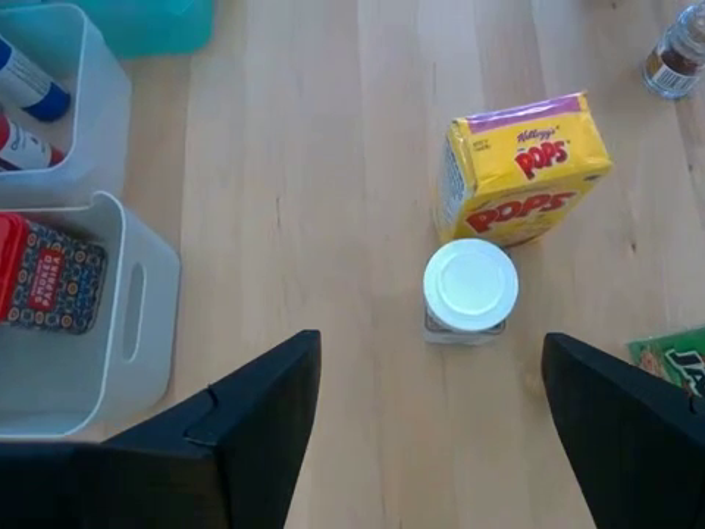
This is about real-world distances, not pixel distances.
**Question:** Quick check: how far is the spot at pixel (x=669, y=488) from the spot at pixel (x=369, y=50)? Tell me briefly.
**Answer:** Somewhere around 381 mm.

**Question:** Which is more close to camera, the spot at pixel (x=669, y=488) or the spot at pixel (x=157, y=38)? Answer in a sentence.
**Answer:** Pretty sure it's the spot at pixel (x=669, y=488).

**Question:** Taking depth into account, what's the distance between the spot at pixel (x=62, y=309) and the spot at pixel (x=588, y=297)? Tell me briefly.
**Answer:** Close to 354 mm.

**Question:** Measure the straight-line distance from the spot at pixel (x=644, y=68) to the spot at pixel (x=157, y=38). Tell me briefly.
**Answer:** Around 378 mm.

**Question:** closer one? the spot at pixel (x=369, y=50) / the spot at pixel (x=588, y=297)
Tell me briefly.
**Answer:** Looks like the spot at pixel (x=588, y=297).

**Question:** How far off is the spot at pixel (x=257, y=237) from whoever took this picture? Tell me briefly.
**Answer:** Close to 357 mm.

